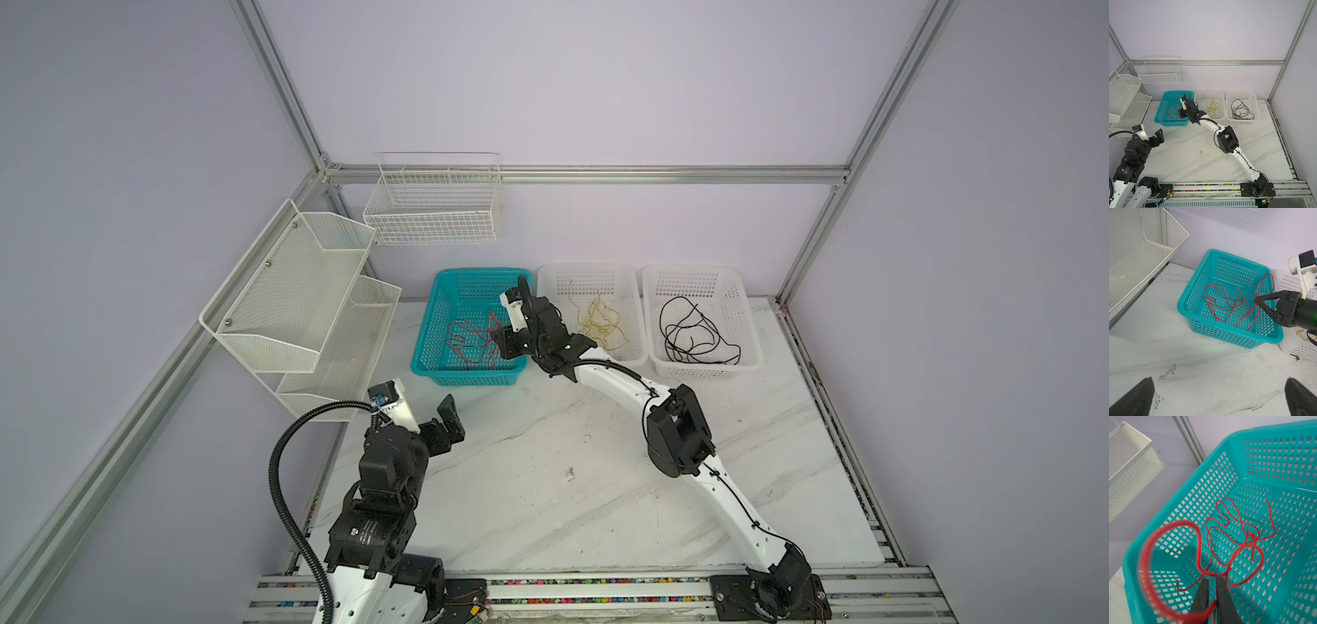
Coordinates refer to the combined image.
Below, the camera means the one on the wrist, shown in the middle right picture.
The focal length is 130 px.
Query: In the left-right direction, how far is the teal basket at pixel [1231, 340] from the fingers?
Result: 3 cm right
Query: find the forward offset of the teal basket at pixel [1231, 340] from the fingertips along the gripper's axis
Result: Approximately 23 cm
